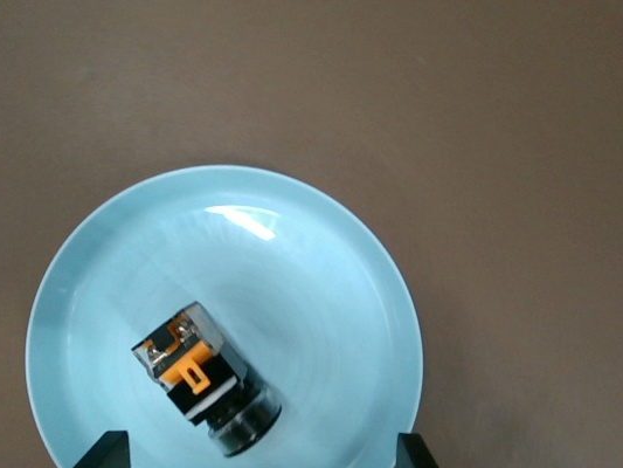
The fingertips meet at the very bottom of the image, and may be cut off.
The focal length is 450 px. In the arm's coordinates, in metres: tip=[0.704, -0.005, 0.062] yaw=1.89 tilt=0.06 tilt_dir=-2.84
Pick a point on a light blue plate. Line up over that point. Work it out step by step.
Light blue plate: pixel (304, 289)
Spot straight below the gripper: (267, 424)
Error right in the picture ≈ 0.018 m
Error up in the picture ≈ 0.058 m
Picture right, in the arm's axes = (cos(yaw), sin(yaw)) = (cos(1.89), sin(1.89)) = (-0.314, 0.949)
Picture up, in the arm's axes = (-sin(yaw), cos(yaw)) = (-0.949, -0.314)
Move = error right · picture right + error up · picture up = 0.018 · (-0.314, 0.949) + 0.058 · (-0.949, -0.314) = (-0.061, -0.001) m
Target = tip + move = (0.704, -0.005) + (-0.061, -0.001) = (0.643, -0.006) m
Distance to move = √((-0.061)² + (-0.001)²) = 0.061 m
Lined up before moving (within 0.02 m)? 0.061 ≥ 0.02, so no
